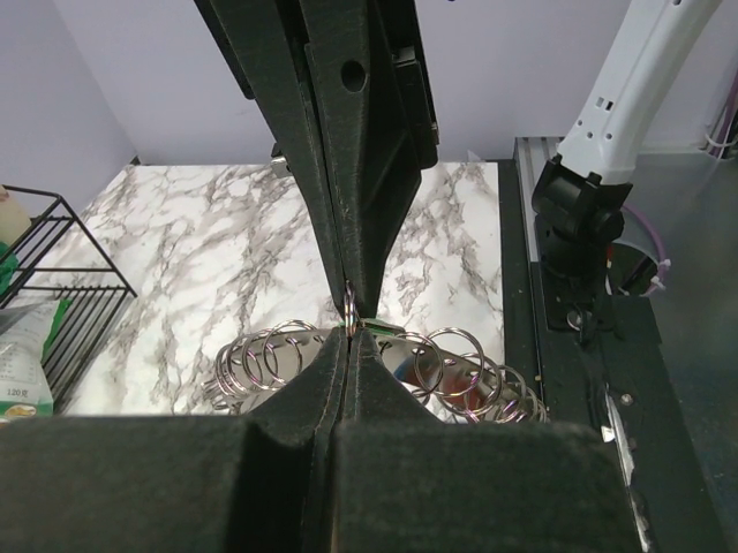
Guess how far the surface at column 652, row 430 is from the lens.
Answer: Around 41.4 cm.
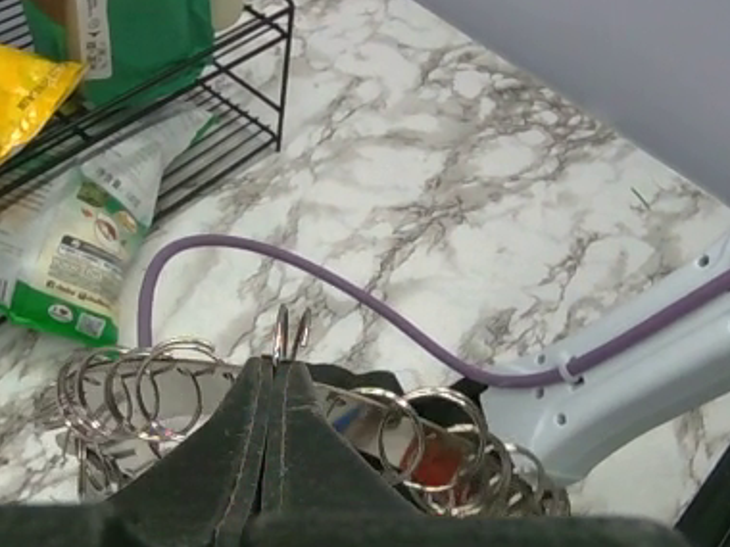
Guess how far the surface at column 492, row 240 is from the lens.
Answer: Around 74.5 cm.
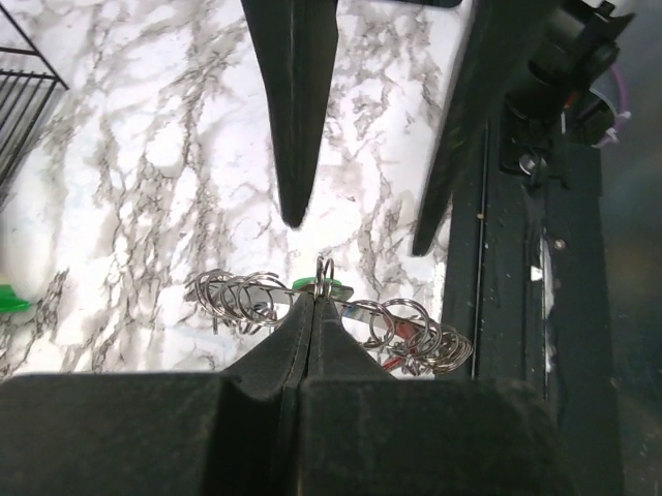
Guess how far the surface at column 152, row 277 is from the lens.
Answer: Around 40.5 cm.
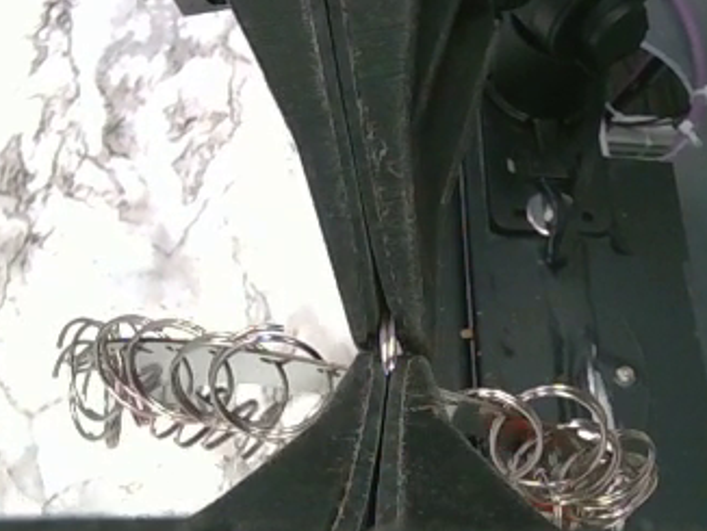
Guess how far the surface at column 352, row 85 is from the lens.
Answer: Around 13.3 cm.
